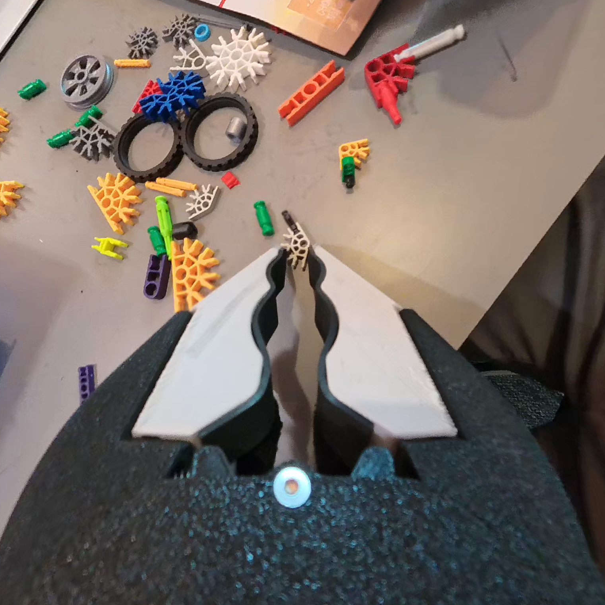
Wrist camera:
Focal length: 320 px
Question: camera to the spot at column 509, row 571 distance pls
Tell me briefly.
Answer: The camera is 45 millimeters from the spot at column 509, row 571.

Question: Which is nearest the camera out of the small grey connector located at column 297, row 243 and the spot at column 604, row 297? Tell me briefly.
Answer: The closer one is the small grey connector located at column 297, row 243.

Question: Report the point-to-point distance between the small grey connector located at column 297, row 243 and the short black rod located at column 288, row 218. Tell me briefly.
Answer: Just about 13 millimeters.

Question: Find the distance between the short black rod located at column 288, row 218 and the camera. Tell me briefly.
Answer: The depth is 154 millimeters.

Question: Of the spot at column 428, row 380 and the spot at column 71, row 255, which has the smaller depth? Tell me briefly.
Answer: Should be the spot at column 428, row 380.

